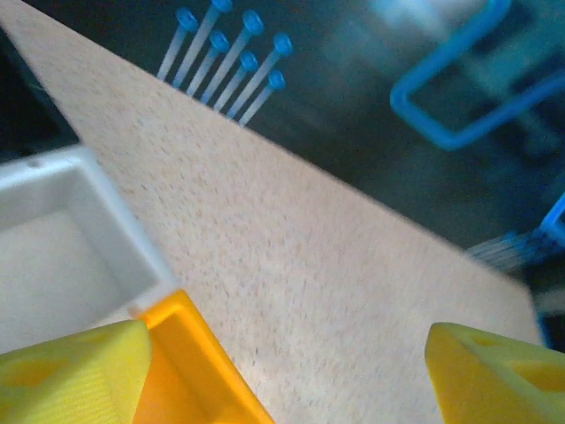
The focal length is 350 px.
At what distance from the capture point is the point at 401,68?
0.37 meters

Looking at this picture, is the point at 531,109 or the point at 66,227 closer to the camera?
the point at 66,227

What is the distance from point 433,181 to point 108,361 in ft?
1.69

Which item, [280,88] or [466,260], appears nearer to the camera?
[280,88]

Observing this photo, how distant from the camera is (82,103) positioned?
336 mm

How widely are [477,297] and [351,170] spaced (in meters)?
0.36

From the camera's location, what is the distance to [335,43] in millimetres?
354

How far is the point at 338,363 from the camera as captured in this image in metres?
0.39

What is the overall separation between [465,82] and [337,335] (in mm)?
318

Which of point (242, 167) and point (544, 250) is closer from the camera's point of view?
point (242, 167)

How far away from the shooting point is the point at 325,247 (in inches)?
17.77

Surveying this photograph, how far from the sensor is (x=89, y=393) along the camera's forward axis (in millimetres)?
67

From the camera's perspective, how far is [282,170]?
46.5 cm

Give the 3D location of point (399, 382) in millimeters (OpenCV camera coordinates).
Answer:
(146, 213, 429)

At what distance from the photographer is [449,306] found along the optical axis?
563 mm

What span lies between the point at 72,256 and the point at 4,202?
70 millimetres

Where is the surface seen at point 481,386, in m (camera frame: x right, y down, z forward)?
(0.040, 0.035, 0.069)

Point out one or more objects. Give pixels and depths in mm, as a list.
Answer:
- white bin (131, 239): 234 mm
- yellow bin (189, 364): 260 mm
